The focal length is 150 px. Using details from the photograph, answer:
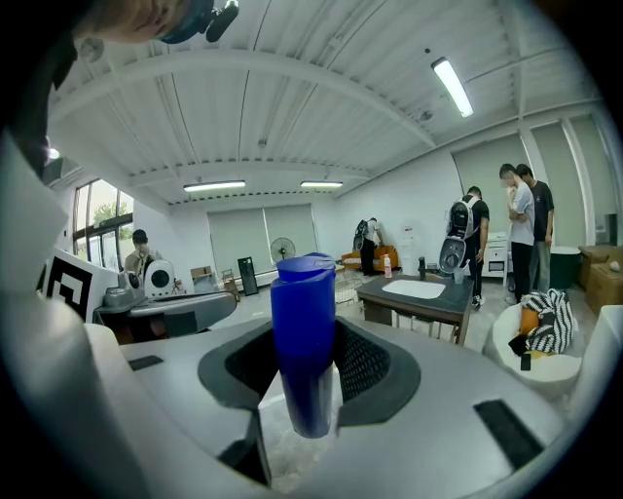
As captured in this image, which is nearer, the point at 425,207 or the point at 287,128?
the point at 287,128

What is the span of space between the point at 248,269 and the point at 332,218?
3.524 meters

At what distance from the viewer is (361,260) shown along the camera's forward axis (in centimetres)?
368.9

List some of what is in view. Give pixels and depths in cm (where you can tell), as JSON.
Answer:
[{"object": "sink stand", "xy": [414, 291], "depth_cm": 86.5}, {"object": "blue bottle", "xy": [304, 335]}]

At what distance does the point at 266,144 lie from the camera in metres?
2.046

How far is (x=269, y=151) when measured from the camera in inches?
88.50

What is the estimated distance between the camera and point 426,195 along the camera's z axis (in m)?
2.731

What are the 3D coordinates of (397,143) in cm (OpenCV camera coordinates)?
(172.5, -210.1, 238.2)

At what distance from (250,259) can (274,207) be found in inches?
77.15

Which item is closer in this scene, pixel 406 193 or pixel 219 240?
pixel 406 193

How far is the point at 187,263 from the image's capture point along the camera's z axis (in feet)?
11.036

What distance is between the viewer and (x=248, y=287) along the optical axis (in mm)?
3732

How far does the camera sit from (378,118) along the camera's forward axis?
5.556 ft

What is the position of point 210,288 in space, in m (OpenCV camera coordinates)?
(-2.566, 1.055, 3.193)

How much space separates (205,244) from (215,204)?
119.2cm

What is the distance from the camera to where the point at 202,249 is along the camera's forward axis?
11.811 feet

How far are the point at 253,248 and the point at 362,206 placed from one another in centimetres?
367.9

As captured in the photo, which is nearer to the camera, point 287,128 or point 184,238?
point 287,128
